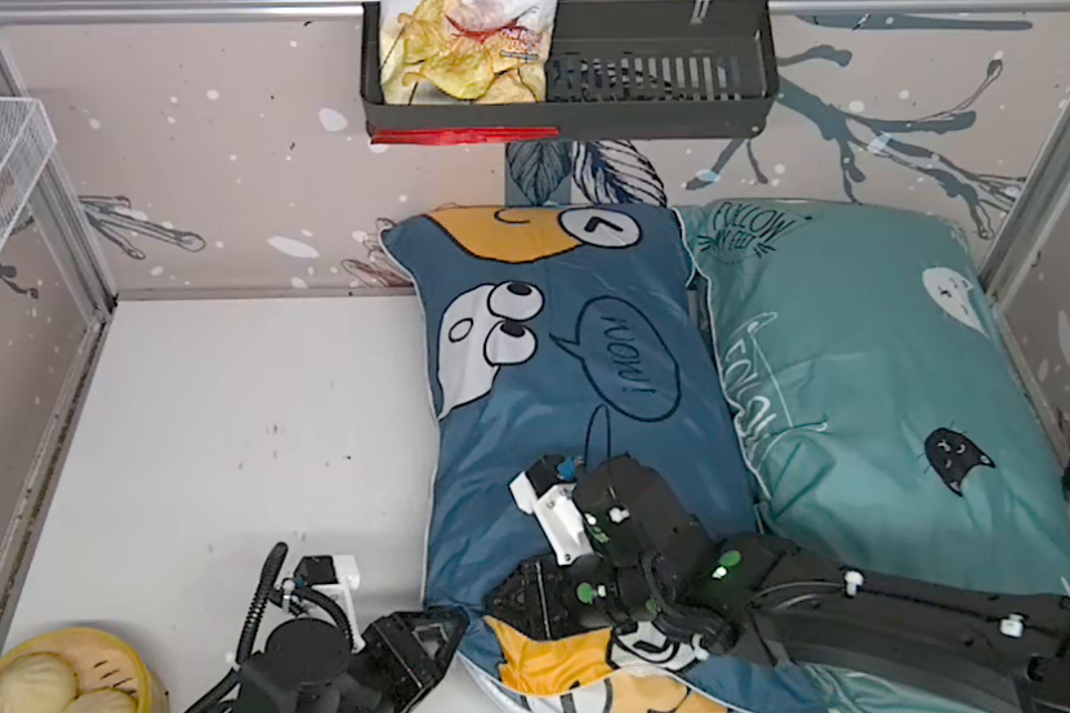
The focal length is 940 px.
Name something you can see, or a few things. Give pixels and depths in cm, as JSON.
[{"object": "black wire shelf basket", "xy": [622, 70], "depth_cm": 108.4}]
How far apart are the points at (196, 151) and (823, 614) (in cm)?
87.6
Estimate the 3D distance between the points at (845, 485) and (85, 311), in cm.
97.7
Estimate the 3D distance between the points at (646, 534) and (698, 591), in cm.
5.1
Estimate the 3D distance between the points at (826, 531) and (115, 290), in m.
0.945
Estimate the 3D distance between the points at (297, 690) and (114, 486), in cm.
54.5
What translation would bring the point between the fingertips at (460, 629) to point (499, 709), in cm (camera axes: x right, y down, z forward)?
3.3, 7.7, 2.2
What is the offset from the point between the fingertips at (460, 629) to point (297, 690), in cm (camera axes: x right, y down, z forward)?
-9.8, -1.6, -20.1
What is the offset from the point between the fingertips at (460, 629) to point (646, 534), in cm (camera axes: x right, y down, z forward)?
13.6, -11.0, -15.4
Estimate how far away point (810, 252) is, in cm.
108.9
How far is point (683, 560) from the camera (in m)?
0.670
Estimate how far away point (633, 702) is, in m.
0.861
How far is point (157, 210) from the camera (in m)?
1.179
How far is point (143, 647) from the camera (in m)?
0.914
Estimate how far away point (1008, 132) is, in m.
1.093
